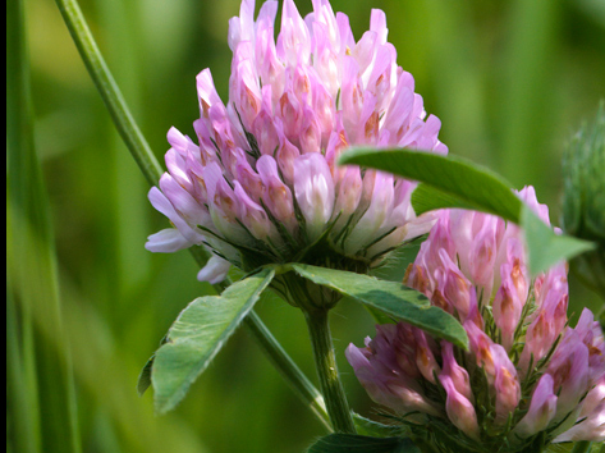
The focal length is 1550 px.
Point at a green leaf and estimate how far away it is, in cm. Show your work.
Pixel: (471, 193)
Edges: (353, 147), (581, 252)
Size in pixels = √((581 - 353)² + (252 - 147)²) = 251 px
Physical size ≈ 2.0 cm
Depth = focal length · physical size / size in pixels = 1550 · 2.0 / 251 = 12.4 cm
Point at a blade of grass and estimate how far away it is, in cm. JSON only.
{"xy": [26, 398], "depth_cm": 15.9}
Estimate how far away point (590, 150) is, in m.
0.117
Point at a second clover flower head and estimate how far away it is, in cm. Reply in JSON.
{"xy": [500, 358], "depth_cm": 13.0}
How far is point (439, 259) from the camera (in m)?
0.138
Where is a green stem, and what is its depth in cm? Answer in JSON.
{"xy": [136, 133], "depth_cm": 14.7}
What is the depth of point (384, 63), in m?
0.144
